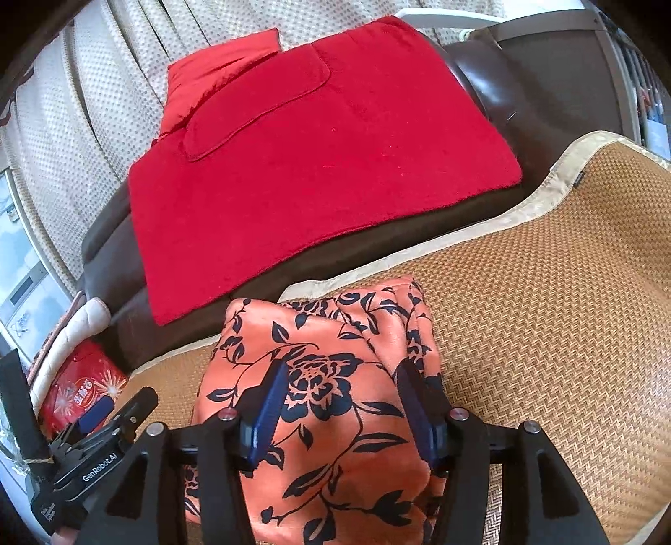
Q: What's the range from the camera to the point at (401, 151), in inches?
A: roughly 15.2 inches
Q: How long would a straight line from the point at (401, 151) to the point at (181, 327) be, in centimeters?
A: roughly 57.6 centimeters
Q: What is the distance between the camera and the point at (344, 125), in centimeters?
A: roughly 39.4 centimeters
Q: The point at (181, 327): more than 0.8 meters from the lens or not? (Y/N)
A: N
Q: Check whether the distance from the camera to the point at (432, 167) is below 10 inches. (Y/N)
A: N
